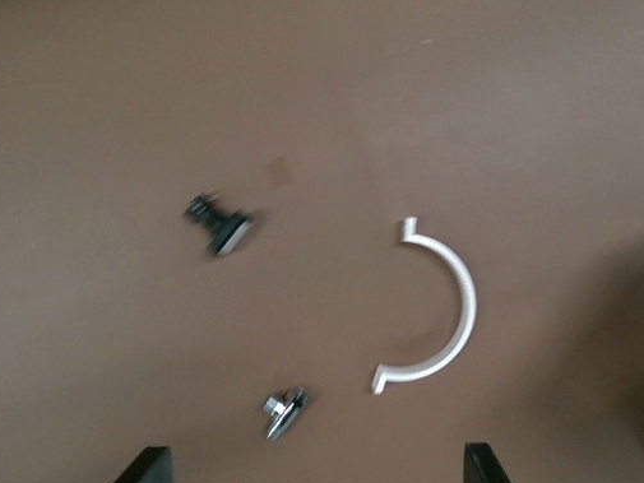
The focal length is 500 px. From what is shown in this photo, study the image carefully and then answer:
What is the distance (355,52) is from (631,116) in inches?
12.70

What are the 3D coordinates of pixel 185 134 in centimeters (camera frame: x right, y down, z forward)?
(-14.5, -11.4, 54.4)

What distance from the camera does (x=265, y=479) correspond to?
547mm

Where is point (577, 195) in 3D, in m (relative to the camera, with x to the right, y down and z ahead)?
(0.290, -0.052, 0.548)

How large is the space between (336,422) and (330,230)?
21.7cm

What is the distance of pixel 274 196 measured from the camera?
0.545 m

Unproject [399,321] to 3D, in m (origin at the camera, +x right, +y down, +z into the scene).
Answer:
(0.087, 0.090, 0.547)

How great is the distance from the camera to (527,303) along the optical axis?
548mm

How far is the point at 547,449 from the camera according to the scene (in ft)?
1.801

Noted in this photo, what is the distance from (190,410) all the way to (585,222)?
49.4 centimetres

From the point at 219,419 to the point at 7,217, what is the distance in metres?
0.314

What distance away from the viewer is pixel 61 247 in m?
0.543

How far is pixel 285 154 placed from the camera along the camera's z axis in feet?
1.788

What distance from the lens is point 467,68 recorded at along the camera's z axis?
0.546 metres

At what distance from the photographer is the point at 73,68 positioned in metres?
0.543

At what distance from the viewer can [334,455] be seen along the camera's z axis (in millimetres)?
547

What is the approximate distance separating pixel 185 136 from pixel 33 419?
1.148 ft

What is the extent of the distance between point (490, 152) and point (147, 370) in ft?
1.474
